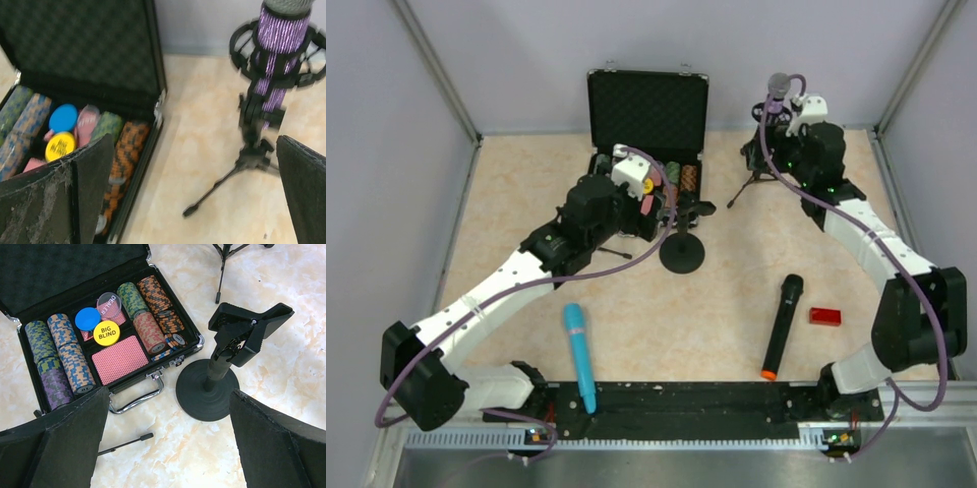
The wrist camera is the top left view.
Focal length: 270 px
Which side of the fingers is the purple microphone @ 274,53 on, and how far over? Roughly is fine. Use a full sentence.
Taken left-right from the claw, the purple microphone @ 274,53 is located 7 cm to the right.

Still short of the purple microphone @ 274,53 after the jaws advance 8 cm straight ahead? Write 1 for yes and 0 for no.
1

